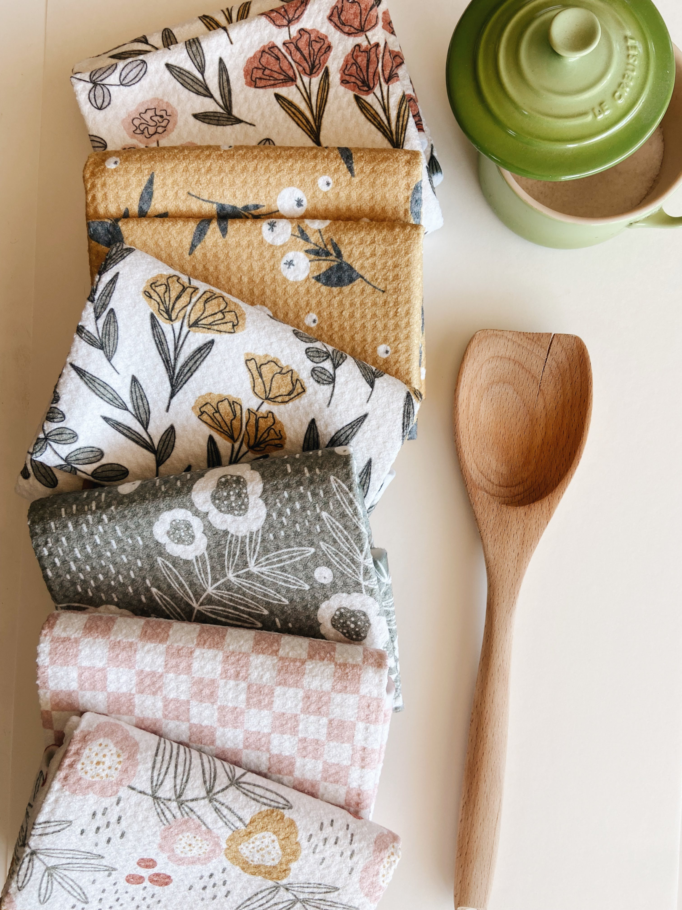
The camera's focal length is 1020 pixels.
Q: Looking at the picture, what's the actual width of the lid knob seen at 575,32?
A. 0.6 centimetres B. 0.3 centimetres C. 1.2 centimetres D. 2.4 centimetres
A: D.
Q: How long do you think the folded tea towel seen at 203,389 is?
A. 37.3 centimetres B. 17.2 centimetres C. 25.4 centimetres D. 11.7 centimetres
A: B.
